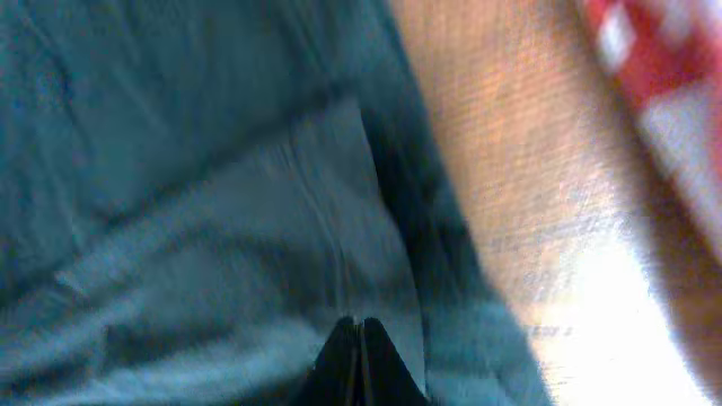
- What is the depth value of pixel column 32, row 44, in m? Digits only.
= 0.148
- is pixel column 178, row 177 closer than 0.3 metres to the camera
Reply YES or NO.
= YES.
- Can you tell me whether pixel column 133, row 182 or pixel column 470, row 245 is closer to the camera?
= pixel column 470, row 245
